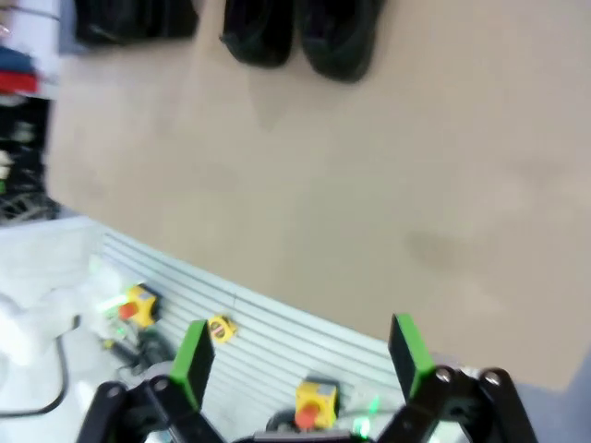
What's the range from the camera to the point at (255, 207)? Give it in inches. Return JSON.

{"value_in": 18.5}

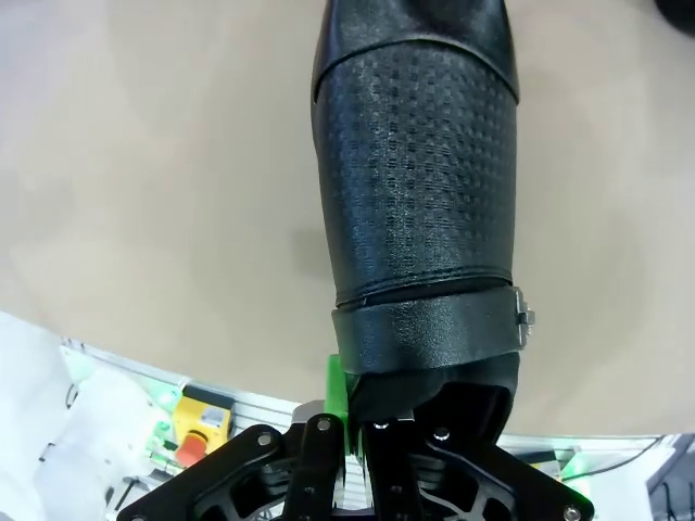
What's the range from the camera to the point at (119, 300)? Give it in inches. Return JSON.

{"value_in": 10.6}

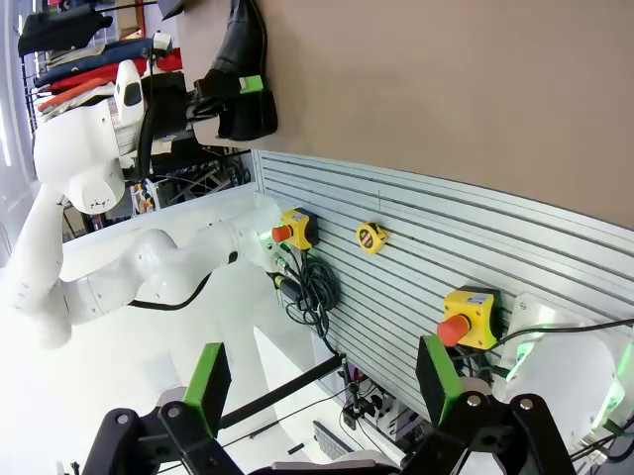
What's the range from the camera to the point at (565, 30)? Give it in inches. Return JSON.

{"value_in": 7.7}

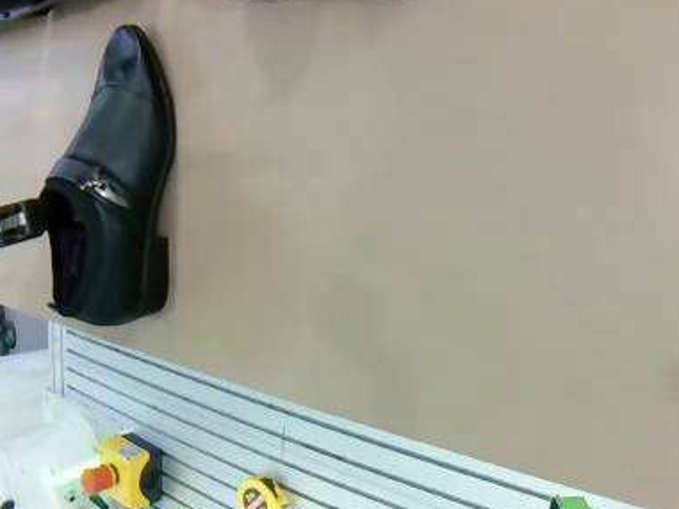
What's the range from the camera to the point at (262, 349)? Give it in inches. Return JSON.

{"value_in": 20.1}

